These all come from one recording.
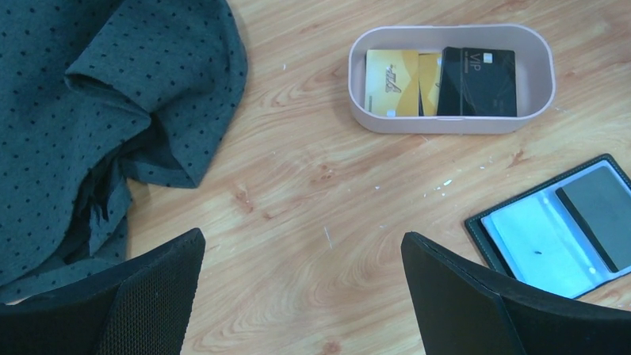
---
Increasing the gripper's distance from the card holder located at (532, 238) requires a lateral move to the left.
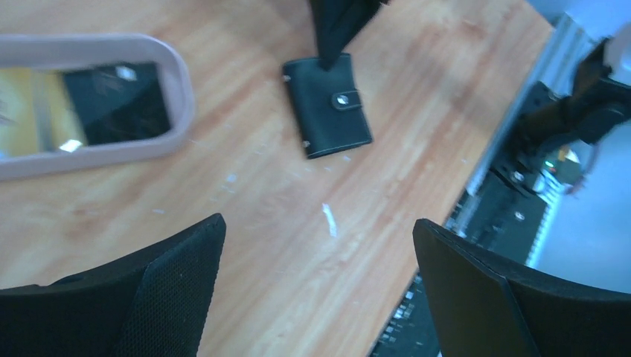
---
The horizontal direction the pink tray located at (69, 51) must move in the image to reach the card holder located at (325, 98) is right.
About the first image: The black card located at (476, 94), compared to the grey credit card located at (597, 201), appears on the left side in the image.
